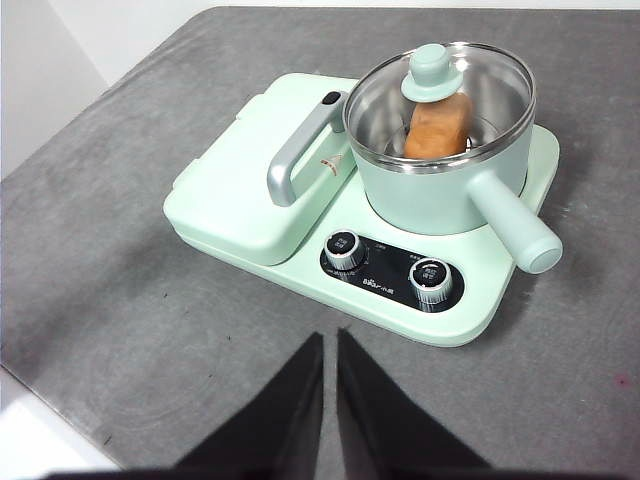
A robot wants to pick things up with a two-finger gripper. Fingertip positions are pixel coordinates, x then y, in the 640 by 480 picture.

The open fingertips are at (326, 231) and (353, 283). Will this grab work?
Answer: Yes

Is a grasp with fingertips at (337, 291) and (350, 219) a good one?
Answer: No

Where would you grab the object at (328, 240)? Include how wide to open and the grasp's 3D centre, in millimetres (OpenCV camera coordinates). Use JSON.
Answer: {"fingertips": [[327, 226], [367, 284]], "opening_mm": 82, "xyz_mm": [17, 14, 415]}

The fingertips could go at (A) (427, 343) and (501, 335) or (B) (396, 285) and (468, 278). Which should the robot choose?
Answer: B

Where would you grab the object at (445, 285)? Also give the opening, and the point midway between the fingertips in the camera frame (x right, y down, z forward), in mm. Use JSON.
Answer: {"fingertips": [[399, 289], [464, 279]], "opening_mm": 53, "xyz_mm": [85, 38, 372]}

